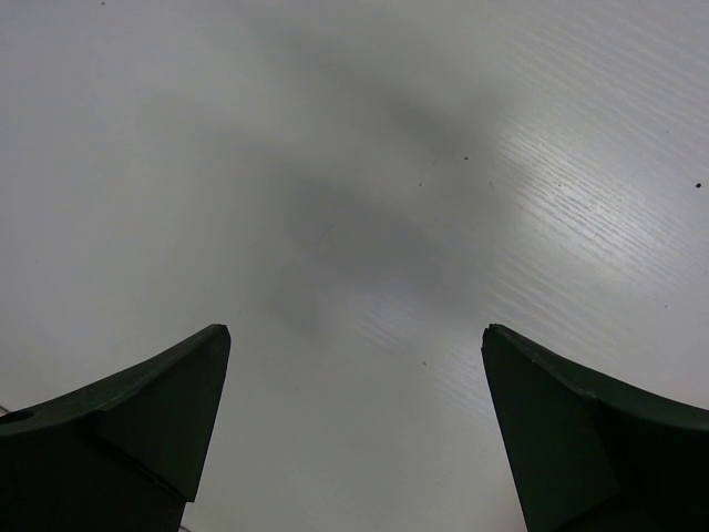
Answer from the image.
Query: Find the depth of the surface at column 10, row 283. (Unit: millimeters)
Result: ~310 mm.
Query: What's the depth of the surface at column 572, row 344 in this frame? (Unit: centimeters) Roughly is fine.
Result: ~23 cm.
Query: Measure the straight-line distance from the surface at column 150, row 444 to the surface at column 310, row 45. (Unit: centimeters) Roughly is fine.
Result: ~20 cm.
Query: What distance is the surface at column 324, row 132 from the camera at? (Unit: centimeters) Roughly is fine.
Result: ~23 cm.
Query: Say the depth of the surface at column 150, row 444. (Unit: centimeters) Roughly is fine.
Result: ~9 cm.
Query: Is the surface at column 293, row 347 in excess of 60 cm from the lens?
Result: No.
